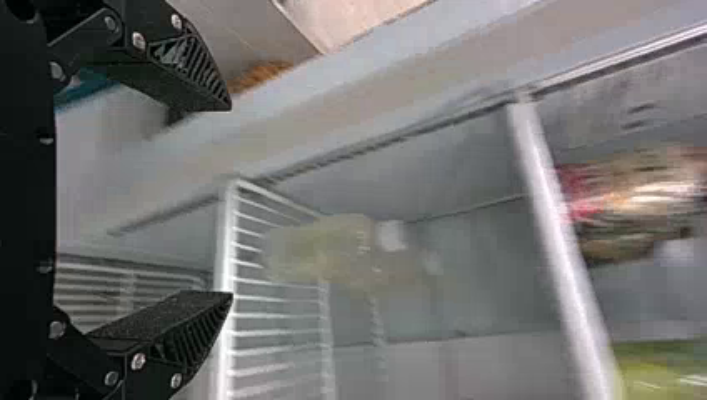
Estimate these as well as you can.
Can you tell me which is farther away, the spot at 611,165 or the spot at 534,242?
the spot at 534,242
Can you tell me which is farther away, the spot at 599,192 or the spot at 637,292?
the spot at 637,292
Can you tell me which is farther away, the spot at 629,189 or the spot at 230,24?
the spot at 230,24
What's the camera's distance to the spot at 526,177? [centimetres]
24.3 cm
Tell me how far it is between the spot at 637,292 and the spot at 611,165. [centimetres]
31.5 cm
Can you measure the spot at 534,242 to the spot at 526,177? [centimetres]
34.3 cm
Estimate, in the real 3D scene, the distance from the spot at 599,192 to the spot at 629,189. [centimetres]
1.8 cm
